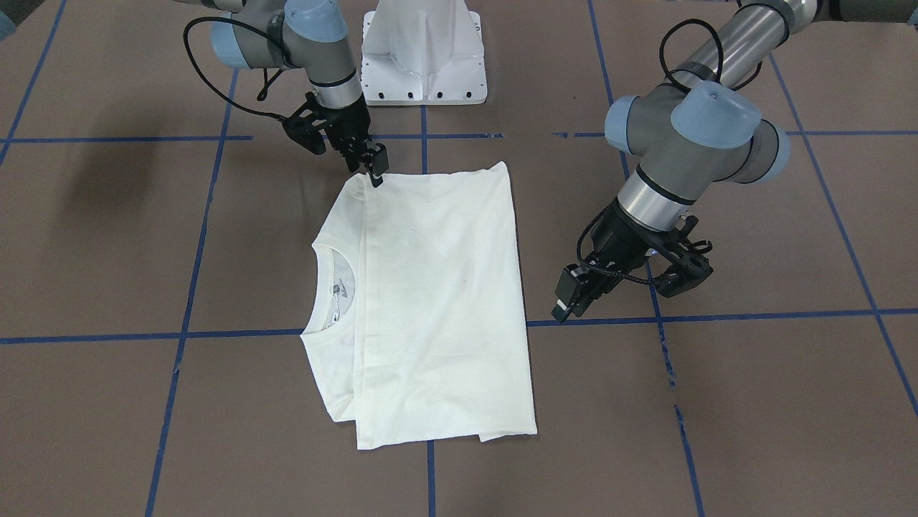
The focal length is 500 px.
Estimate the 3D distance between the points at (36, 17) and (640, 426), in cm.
146.5
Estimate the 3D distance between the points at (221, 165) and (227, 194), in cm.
7.1
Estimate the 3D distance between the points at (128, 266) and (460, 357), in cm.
59.3
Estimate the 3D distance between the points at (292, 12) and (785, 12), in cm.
68.6
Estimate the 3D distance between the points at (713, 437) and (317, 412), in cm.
62.4
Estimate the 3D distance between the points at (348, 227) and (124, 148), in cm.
47.8
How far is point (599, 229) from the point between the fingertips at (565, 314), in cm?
15.0
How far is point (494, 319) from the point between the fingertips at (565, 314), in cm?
17.3
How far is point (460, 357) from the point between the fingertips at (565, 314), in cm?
20.1
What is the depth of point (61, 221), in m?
0.883
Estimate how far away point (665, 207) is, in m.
0.534
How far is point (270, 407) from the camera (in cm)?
77.3
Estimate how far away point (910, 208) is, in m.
0.981
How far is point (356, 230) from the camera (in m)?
0.902
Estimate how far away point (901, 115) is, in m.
1.084
